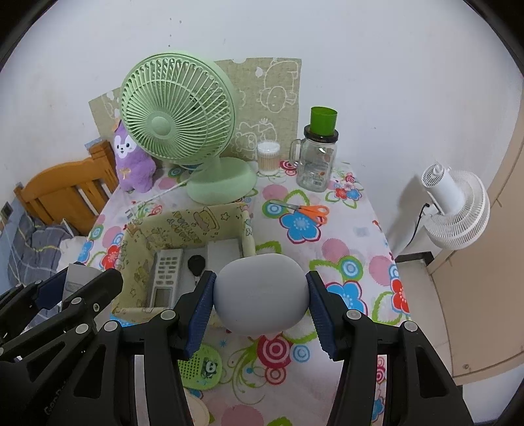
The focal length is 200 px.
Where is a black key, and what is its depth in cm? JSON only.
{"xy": [196, 263], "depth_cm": 32.9}
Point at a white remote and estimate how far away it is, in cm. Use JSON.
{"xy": [165, 275], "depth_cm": 29.4}
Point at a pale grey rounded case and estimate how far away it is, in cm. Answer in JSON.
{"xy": [262, 294], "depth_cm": 10.2}
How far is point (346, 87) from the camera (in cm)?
37.9
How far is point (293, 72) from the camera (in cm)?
36.2
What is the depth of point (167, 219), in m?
0.286
